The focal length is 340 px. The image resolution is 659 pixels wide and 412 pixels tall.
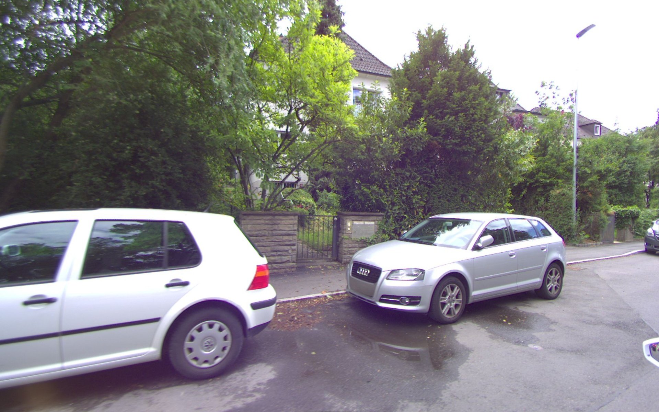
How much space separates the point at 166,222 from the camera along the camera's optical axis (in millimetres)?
3001

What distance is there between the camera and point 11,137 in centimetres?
624

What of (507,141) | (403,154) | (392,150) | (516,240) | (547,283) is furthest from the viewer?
(507,141)

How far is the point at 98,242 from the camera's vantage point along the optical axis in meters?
3.34

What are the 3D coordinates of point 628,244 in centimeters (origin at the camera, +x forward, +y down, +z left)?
(1278, 130, -1123)

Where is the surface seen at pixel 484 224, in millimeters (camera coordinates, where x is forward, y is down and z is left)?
(5145, 229, -2315)

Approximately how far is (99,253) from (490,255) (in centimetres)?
491

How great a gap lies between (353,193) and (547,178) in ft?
32.8

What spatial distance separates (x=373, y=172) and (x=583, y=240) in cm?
1054

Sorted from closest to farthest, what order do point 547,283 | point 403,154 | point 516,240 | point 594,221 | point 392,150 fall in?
1. point 516,240
2. point 547,283
3. point 392,150
4. point 403,154
5. point 594,221

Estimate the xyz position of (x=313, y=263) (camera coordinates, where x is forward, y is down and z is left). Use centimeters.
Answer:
(741, 116, 41)

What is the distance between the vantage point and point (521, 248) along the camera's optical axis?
17.7ft

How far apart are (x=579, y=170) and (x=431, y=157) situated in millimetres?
9971

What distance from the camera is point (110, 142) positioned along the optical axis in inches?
223

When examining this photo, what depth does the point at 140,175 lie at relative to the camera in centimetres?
632

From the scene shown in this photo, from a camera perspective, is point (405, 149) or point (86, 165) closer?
point (86, 165)

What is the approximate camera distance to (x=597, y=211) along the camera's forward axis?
45.5 ft

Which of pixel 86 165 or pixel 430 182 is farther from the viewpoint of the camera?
pixel 430 182

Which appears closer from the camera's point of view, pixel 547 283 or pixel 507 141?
pixel 547 283

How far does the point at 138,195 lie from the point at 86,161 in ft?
3.01

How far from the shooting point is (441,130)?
27.6 ft

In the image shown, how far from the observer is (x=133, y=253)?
3845mm

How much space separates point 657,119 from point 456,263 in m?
47.9
